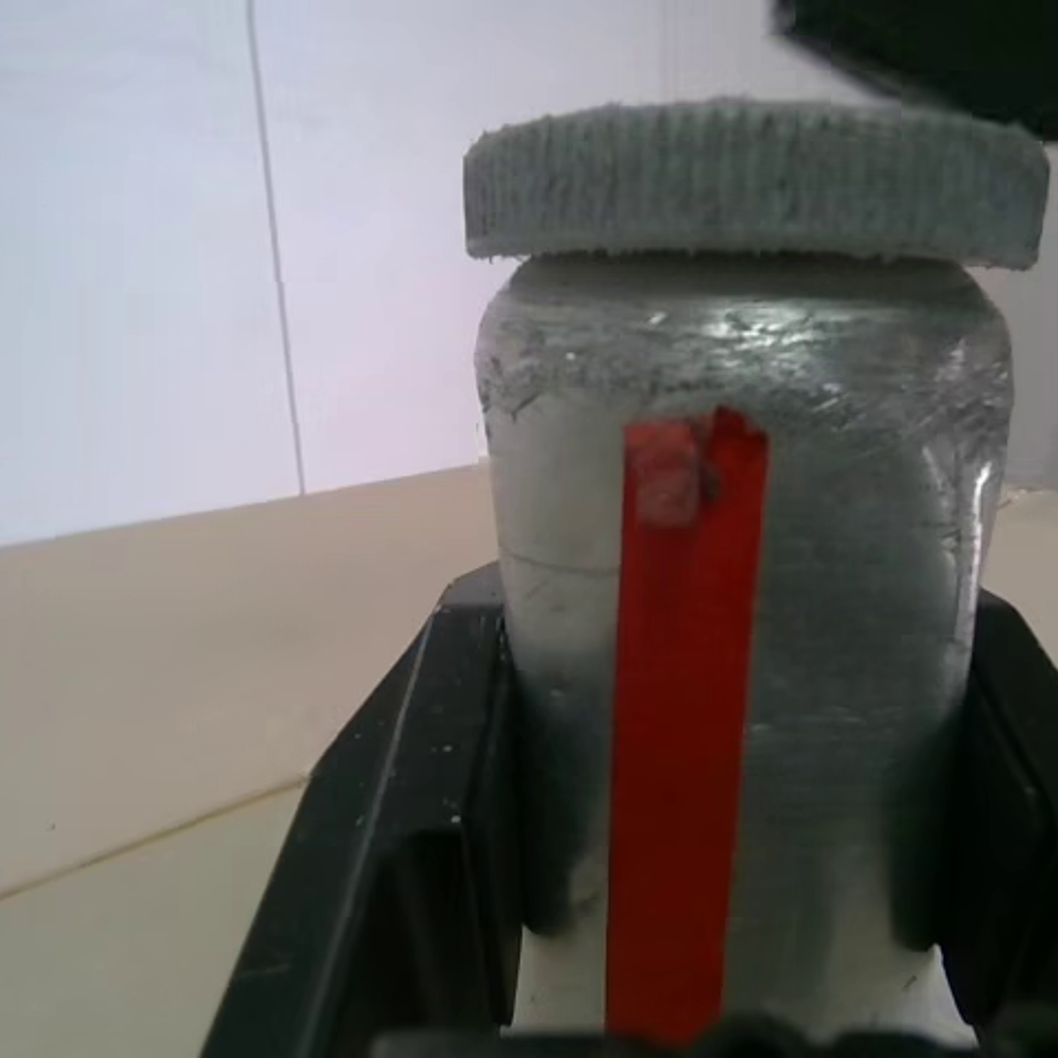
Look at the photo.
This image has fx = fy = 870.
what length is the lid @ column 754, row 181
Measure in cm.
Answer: 4.3 cm
